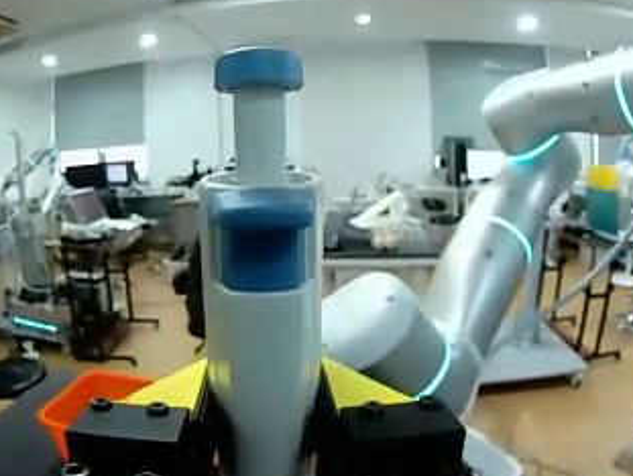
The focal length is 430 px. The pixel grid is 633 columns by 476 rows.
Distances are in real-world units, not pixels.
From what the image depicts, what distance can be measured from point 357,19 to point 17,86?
181.56 inches

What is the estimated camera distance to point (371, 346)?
0.359 m

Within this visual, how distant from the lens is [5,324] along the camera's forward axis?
2364 mm

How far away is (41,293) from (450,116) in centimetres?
480.5

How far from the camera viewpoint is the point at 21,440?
0.495 meters

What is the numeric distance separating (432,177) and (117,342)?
162.26 inches

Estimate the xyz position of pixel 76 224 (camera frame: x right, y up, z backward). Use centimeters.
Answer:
(-132.4, 5.5, -213.7)

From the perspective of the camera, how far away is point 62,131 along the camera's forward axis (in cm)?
520.4

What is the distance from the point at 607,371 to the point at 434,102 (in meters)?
3.960

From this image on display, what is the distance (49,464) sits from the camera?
460 mm

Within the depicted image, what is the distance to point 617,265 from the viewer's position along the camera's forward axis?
3.704m

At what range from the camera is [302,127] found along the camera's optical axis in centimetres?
515.5

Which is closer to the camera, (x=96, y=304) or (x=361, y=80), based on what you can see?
(x=96, y=304)

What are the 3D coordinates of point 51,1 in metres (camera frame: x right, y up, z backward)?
(-2.163, 1.966, -2.702)

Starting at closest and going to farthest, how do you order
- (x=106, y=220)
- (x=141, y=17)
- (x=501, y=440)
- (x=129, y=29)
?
1. (x=501, y=440)
2. (x=106, y=220)
3. (x=141, y=17)
4. (x=129, y=29)

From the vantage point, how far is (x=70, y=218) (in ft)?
7.229

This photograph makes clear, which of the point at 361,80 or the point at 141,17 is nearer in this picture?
the point at 141,17

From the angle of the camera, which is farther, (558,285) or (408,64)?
(408,64)

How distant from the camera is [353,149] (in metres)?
5.193

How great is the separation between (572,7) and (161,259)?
513.8cm

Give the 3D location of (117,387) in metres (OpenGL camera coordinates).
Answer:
(-0.293, -0.233, -0.577)

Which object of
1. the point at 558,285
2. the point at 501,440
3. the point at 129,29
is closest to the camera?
the point at 501,440

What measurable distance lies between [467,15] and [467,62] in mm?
1184
